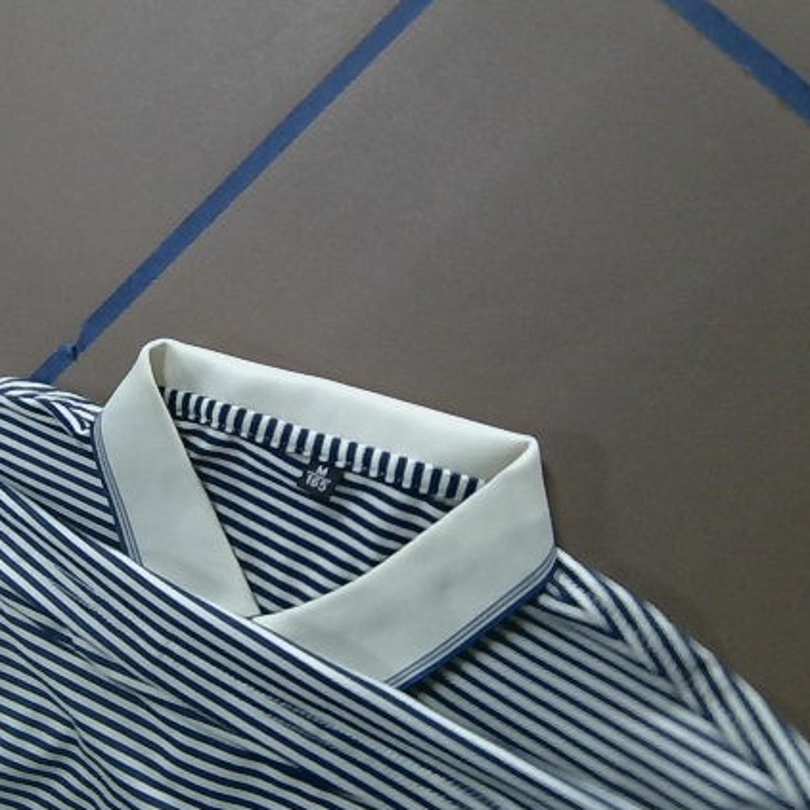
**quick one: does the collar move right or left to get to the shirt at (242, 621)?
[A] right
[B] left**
B

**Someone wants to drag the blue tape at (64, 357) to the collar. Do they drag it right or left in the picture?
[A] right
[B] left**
A

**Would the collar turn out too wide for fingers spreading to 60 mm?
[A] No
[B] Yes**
B

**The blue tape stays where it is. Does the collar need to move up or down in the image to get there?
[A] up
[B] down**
A

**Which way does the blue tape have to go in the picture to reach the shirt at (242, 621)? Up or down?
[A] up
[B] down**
B

